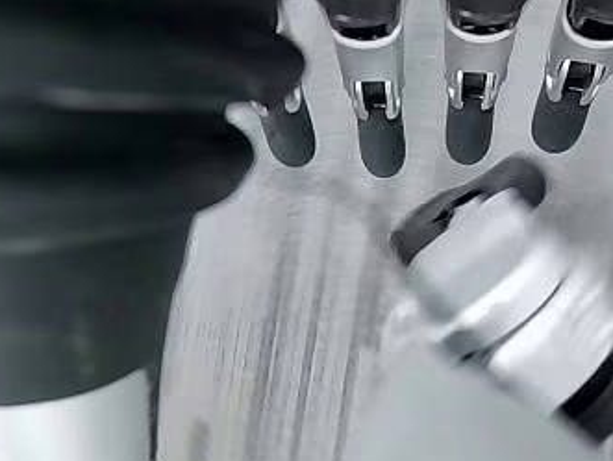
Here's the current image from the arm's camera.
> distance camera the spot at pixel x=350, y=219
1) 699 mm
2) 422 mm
1) 699 mm
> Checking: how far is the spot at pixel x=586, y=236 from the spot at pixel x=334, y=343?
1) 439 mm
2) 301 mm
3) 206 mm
2) 301 mm
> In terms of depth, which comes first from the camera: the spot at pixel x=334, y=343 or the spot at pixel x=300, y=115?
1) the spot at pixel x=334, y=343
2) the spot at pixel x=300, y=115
2) the spot at pixel x=300, y=115
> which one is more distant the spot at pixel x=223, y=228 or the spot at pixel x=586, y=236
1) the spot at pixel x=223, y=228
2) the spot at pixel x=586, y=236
1) the spot at pixel x=223, y=228
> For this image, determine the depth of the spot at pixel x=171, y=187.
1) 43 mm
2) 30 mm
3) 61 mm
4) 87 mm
3) 61 mm
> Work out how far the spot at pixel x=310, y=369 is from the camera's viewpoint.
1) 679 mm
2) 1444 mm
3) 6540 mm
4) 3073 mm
1) 679 mm
